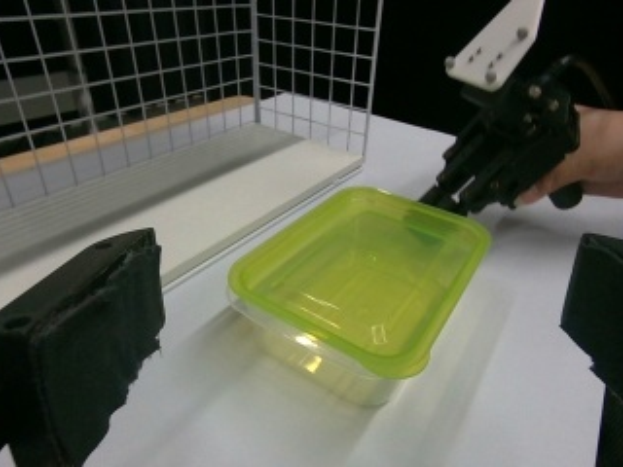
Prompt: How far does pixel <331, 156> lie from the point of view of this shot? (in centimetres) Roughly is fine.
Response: 46 cm

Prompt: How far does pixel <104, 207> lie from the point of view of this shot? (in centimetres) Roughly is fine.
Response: 35 cm

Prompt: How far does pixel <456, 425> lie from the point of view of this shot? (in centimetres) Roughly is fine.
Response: 21 cm

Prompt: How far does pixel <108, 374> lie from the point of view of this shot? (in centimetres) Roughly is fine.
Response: 7 cm

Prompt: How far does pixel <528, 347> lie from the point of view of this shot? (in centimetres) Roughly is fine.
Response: 26 cm

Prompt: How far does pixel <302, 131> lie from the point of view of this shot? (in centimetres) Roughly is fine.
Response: 55 cm

